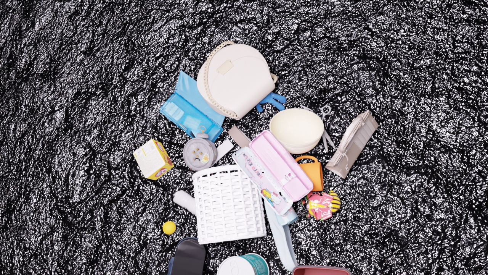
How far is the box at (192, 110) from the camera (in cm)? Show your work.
Endpoints: (173, 93), (222, 131)
Real size: about 20.4 cm
Size in the image = sqrt((222 - 173)^2 + (131 - 93)^2) = 62 px
Focal length: about 350 px
Distance from the camera = focal length * real size / size in the image = 350 * 20.4 / 62 = 115.2 cm
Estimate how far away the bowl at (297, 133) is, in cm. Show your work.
Endpoints: (269, 129), (324, 129)
Real size: about 15.7 cm
Size in the image = 324 - 269 = 55 px
Distance from the camera = focal length * real size / size in the image = 350 * 15.7 / 55 = 99.9 cm
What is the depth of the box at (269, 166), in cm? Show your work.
Endpoints: (250, 142), (297, 201)
Real size: about 19.5 cm
Size in the image = sqrt((297 - 250)^2 + (201 - 142)^2) = 75 px
Distance from the camera = focal length * real size / size in the image = 350 * 19.5 / 75 = 91.0 cm
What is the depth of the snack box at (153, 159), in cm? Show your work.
Endpoints: (144, 144), (162, 175)
Real size: about 11.9 cm
Size in the image = sqrt((162 - 144)^2 + (175 - 144)^2) = 36 px
Distance from the camera = focal length * real size / size in the image = 350 * 11.9 / 36 = 115.7 cm
